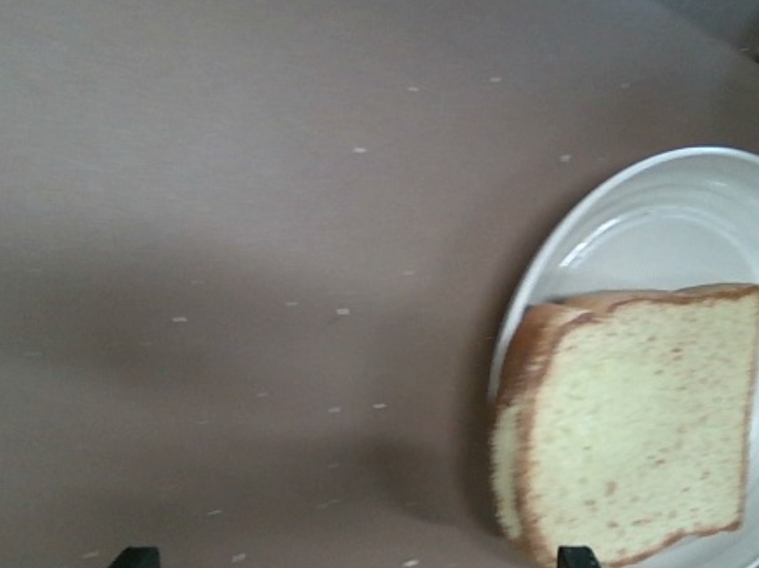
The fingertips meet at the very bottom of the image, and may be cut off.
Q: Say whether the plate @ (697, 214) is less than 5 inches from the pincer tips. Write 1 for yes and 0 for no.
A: 0
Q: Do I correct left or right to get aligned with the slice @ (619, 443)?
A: right
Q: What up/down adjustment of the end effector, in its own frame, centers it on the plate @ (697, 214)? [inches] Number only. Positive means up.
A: 3.6
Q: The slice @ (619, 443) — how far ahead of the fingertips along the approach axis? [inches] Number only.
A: 3.6
